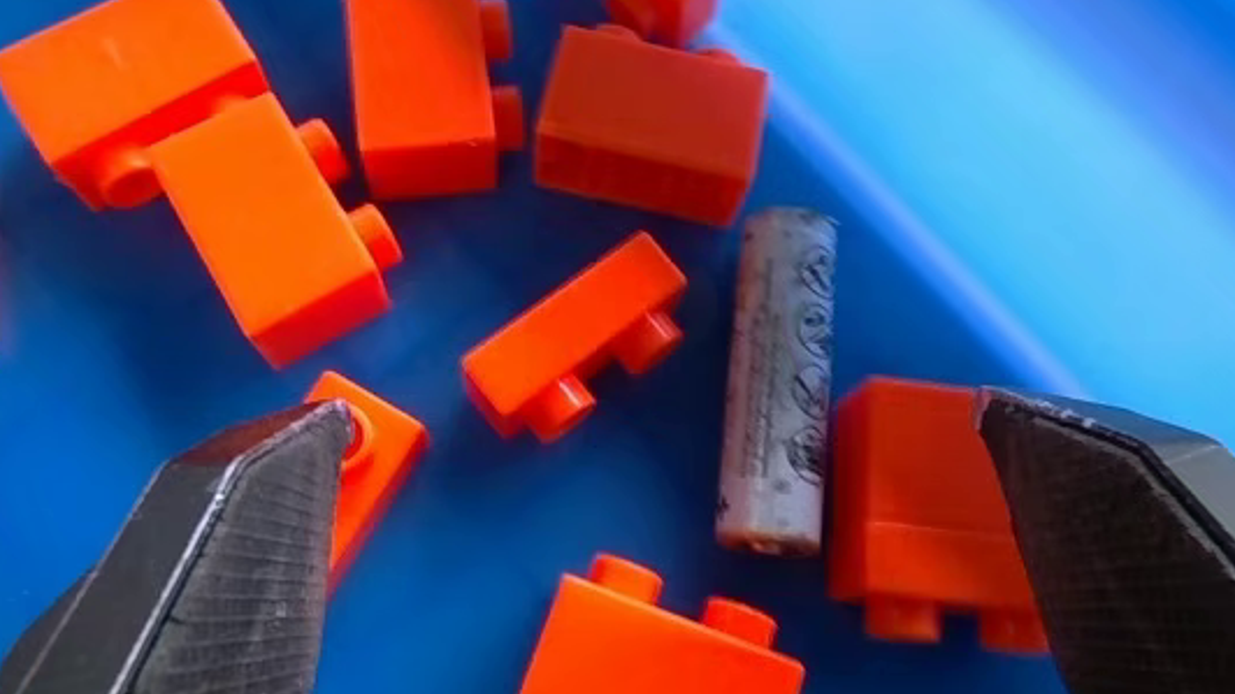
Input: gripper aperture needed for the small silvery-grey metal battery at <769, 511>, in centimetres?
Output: 1.3 cm
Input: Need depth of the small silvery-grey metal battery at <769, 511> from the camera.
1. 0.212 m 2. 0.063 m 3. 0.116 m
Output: 3. 0.116 m
